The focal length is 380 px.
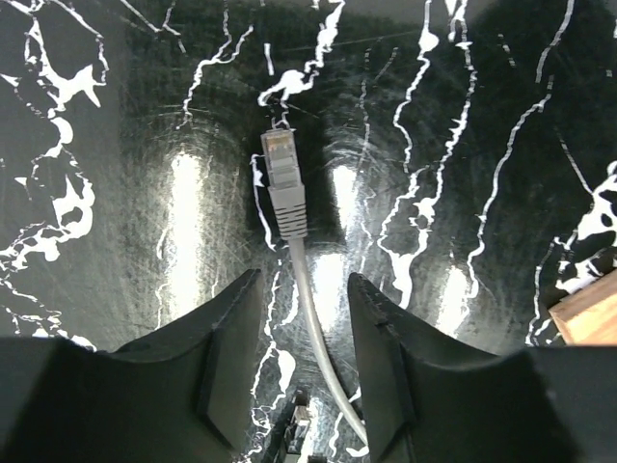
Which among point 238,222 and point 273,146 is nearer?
point 273,146

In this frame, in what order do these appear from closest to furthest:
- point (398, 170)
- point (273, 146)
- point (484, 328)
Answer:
point (273, 146)
point (398, 170)
point (484, 328)

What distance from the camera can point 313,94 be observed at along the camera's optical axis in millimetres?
152

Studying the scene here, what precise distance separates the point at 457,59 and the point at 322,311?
5.00 inches

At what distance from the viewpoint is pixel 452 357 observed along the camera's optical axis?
0.218ft

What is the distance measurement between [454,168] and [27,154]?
18.0 cm

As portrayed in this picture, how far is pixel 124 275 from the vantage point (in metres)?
0.171

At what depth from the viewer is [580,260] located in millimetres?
190

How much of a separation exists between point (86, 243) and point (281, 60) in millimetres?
115

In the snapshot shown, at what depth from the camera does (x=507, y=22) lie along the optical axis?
0.489 ft

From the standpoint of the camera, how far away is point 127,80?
144mm

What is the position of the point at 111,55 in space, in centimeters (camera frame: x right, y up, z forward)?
(-7.5, 6.8, 14.1)

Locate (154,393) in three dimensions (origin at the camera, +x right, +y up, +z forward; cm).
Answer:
(-2.3, -2.3, 5.4)

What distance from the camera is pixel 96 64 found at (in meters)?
0.142

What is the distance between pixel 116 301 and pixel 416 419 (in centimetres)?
15.6

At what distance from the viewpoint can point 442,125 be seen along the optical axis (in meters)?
0.161

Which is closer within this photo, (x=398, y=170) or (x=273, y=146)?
(x=273, y=146)

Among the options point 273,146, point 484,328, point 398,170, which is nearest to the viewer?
point 273,146

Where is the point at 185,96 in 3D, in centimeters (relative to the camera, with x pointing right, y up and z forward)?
(-4.9, 5.5, 14.8)

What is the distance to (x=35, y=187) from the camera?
0.508ft

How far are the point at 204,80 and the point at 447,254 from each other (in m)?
0.134

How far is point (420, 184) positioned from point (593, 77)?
85 millimetres

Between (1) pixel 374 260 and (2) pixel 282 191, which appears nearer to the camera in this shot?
(2) pixel 282 191
